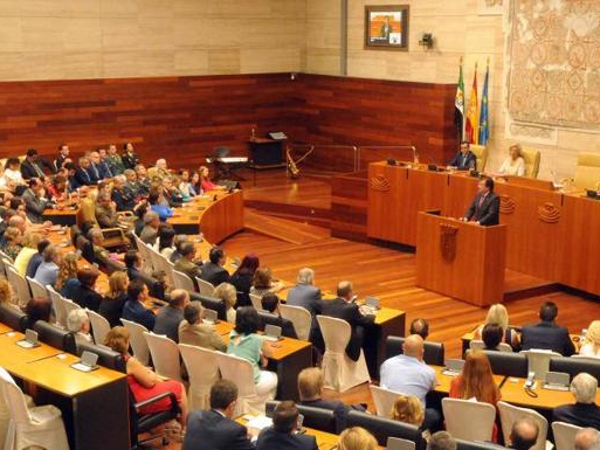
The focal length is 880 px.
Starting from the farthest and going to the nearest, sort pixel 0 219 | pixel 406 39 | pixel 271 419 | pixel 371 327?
pixel 406 39 > pixel 0 219 > pixel 371 327 > pixel 271 419

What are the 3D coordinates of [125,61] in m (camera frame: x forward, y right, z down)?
(18.90, -3.73, -3.51)

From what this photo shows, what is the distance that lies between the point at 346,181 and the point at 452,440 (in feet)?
33.3

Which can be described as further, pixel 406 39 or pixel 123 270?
pixel 406 39

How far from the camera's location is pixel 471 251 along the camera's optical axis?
1139 cm

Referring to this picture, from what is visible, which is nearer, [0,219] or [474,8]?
[0,219]

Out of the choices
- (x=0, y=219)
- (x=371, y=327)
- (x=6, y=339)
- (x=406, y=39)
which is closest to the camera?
(x=6, y=339)

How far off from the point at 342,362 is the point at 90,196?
6.06 metres

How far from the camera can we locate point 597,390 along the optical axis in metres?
6.43

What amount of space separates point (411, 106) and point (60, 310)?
11.3m

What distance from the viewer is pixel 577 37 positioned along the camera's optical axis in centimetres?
1482

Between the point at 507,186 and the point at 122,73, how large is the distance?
9.54 meters

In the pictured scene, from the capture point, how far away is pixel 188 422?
584 cm

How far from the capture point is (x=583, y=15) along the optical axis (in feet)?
48.0

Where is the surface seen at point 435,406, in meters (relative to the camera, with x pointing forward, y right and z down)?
(7.00, 1.07, 1.43)

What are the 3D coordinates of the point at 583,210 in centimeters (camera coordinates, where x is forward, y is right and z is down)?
(1166, 371, -18)

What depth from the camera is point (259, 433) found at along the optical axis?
5875mm

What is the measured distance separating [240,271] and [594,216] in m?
4.92

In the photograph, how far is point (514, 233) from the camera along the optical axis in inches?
500

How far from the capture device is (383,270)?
13.2m

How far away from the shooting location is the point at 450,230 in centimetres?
1162

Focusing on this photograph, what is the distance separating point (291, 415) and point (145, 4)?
15.2 m

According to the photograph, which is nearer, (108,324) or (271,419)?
(271,419)
